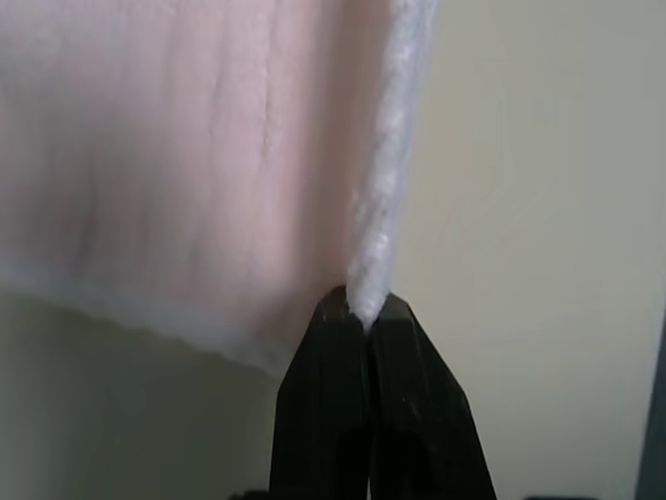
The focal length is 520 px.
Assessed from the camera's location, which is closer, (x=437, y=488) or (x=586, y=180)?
(x=437, y=488)

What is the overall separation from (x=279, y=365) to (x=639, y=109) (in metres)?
0.144

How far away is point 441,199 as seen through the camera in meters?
0.157

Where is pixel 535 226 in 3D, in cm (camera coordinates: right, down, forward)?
(6.3, -0.7, 16.5)

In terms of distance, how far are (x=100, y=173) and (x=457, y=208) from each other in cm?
11.3

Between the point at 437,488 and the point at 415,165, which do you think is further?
the point at 415,165

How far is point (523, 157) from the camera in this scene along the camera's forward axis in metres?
0.162

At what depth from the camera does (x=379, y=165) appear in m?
0.168

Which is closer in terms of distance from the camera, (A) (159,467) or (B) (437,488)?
(B) (437,488)

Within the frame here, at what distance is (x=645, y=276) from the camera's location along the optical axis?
17.4cm

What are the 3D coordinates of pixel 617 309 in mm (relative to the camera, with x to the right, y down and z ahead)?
(93, 20, 172)

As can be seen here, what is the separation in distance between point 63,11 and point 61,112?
31 millimetres

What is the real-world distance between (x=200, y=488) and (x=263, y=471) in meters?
0.019

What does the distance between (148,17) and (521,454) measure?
185mm

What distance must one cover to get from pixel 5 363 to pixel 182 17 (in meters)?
0.116

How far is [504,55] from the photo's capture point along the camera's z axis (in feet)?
0.520

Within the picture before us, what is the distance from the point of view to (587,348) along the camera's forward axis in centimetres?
17.2

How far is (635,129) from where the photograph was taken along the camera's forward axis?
170 mm

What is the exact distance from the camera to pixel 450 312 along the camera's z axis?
16.0 centimetres

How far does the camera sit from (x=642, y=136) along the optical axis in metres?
0.171

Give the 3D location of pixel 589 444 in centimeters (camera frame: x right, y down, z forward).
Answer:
(8.5, 6.5, 17.4)
